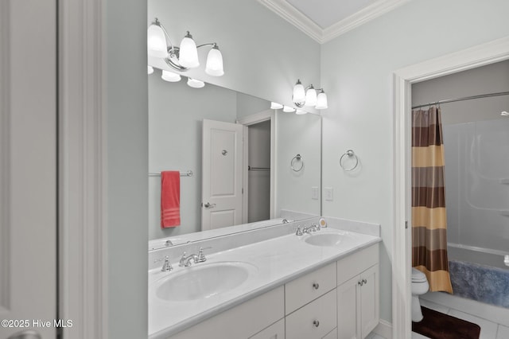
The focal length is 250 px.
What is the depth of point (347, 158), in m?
2.194
